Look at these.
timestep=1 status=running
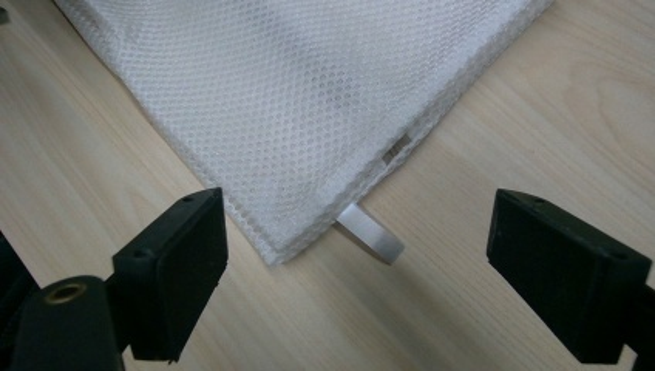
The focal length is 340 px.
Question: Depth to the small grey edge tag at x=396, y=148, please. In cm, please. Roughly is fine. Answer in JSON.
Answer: {"value_cm": 16}

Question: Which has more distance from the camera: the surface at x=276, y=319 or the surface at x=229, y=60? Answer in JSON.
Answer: {"value": "surface at x=229, y=60"}

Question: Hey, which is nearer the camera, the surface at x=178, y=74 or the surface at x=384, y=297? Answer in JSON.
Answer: {"value": "surface at x=384, y=297"}

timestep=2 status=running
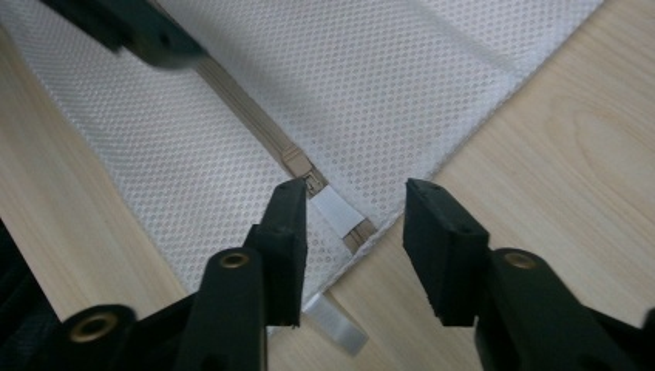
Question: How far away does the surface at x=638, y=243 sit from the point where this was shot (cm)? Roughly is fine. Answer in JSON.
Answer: {"value_cm": 15}

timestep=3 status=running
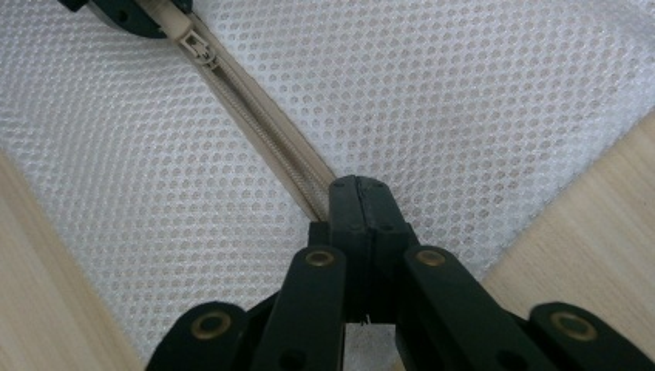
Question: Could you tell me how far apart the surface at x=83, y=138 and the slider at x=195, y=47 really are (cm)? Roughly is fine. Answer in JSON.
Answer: {"value_cm": 5}

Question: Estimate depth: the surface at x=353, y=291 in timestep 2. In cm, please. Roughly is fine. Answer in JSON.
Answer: {"value_cm": 15}

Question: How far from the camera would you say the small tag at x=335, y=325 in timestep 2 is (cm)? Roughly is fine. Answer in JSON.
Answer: {"value_cm": 15}

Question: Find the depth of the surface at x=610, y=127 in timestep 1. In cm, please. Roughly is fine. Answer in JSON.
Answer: {"value_cm": 15}

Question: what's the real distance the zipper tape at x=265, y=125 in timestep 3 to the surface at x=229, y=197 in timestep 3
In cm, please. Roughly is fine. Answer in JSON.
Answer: {"value_cm": 3}

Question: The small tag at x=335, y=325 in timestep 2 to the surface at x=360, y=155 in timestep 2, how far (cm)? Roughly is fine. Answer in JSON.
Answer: {"value_cm": 8}

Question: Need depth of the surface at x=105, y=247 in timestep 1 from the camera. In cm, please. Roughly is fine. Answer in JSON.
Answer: {"value_cm": 17}

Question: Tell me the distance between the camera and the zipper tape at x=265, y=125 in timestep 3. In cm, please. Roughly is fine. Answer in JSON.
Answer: {"value_cm": 12}

